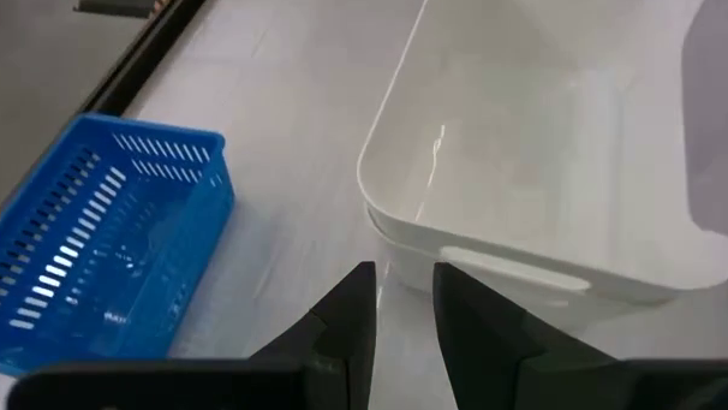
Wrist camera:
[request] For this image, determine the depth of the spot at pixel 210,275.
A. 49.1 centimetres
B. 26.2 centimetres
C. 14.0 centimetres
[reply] B
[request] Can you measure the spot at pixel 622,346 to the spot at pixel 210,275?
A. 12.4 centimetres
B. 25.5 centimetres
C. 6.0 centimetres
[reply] B
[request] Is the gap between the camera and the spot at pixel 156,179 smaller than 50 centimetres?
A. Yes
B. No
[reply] A
